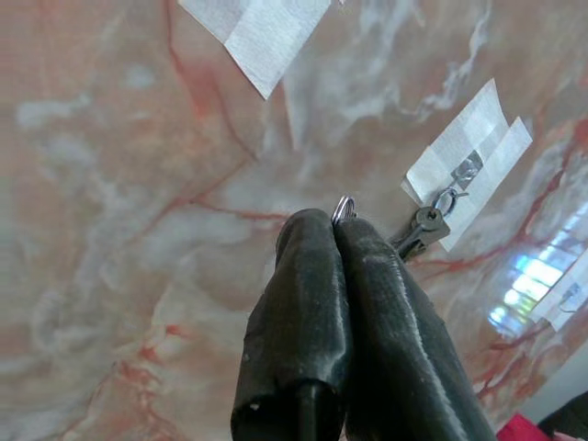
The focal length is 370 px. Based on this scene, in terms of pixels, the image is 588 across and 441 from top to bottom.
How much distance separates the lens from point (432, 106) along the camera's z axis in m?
0.250

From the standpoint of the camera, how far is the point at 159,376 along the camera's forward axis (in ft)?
0.834

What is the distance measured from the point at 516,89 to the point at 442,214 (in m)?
0.108

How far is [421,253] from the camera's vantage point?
0.296 meters

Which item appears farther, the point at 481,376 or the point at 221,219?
the point at 481,376

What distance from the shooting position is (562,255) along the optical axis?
41.4cm

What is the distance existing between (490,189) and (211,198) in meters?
0.237

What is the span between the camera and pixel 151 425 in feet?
0.889

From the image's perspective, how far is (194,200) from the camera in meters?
0.210

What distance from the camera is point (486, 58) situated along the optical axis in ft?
0.829

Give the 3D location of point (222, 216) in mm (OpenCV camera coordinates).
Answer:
(-40, 0, 221)

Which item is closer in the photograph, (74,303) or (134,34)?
(134,34)

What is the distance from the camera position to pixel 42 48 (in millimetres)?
154

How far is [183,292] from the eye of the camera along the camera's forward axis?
23.3cm

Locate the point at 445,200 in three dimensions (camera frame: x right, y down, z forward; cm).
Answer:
(12.2, -1.3, 29.2)

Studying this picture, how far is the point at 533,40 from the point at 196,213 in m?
0.266

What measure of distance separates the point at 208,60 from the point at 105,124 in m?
0.058

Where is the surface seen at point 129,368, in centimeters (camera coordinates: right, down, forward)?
(-10.5, 9.9, 24.2)

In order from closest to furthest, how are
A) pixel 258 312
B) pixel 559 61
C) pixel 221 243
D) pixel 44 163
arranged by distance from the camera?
1. pixel 258 312
2. pixel 44 163
3. pixel 221 243
4. pixel 559 61

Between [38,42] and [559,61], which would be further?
[559,61]

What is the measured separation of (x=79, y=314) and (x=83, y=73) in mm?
132

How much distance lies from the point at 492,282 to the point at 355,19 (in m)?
0.302

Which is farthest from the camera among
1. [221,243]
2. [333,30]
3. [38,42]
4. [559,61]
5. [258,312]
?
[559,61]
